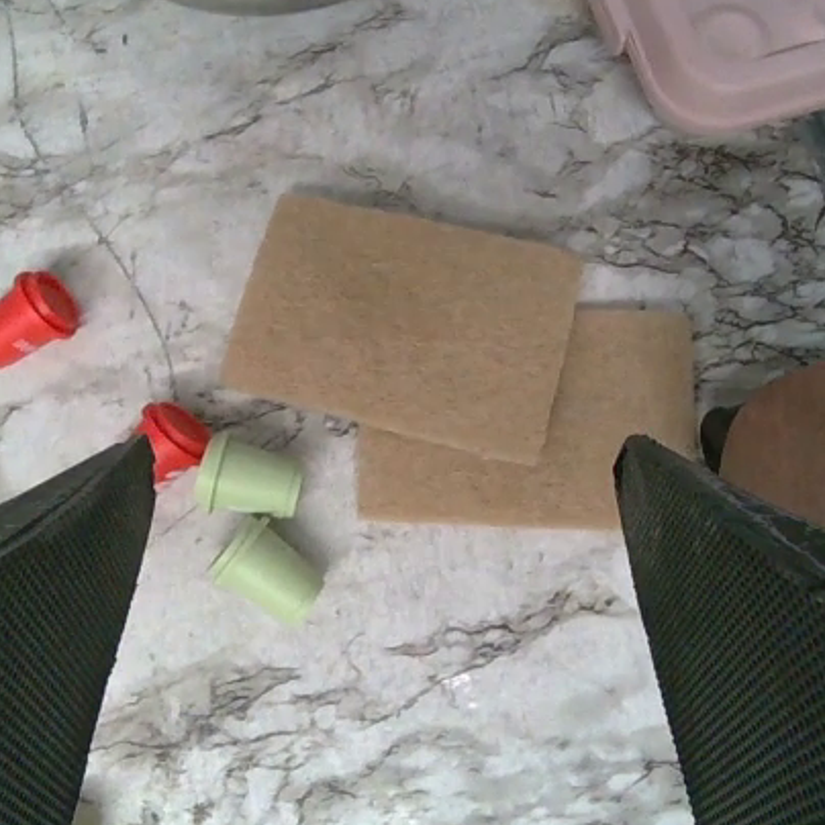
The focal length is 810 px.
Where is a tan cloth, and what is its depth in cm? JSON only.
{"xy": [421, 329], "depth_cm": 36.1}
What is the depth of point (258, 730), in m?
0.343
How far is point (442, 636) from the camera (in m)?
0.349
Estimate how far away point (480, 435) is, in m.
0.349
